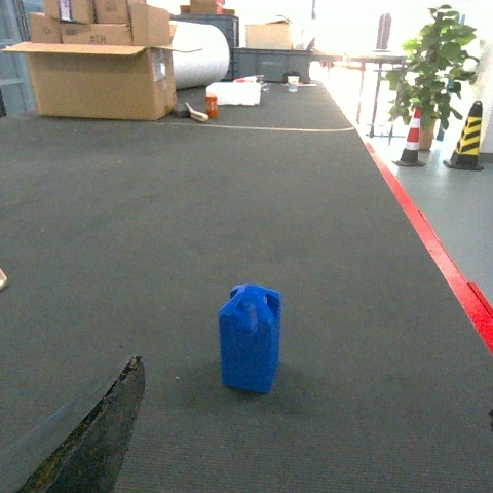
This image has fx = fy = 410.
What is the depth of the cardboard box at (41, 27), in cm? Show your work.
Physical size ≈ 9.7 cm
Edges: (30, 27), (60, 27)
Size in pixels = 60 - 30 = 30 px
Distance = focal length * physical size / size in pixels = 410 * 9.7 / 30 = 132.6 cm
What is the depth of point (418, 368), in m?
0.396
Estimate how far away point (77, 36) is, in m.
1.385
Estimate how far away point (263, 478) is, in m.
0.291
